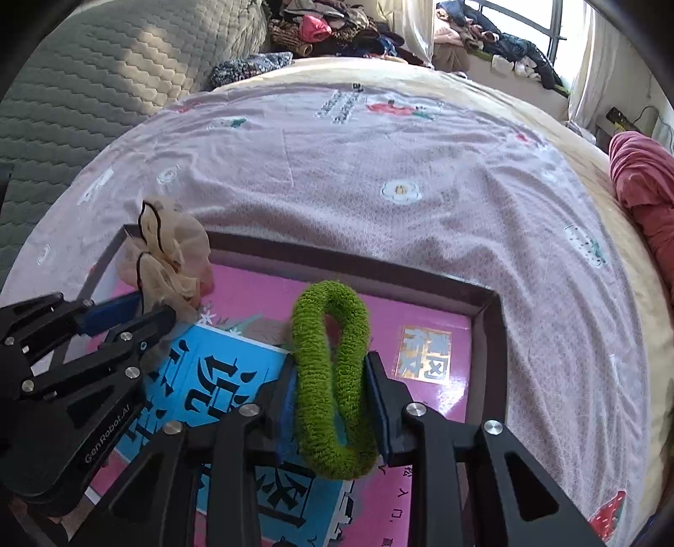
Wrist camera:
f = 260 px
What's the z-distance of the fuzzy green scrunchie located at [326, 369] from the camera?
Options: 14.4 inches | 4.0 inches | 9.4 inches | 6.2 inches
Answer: 4.0 inches
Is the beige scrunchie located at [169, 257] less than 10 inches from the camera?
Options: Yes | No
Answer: Yes
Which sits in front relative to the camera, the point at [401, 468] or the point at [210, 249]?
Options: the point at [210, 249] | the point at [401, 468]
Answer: the point at [401, 468]
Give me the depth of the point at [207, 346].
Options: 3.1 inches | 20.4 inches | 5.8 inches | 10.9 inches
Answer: 5.8 inches
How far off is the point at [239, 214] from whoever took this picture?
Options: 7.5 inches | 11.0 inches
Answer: 7.5 inches
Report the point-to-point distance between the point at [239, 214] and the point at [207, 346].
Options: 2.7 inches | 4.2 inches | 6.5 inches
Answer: 4.2 inches
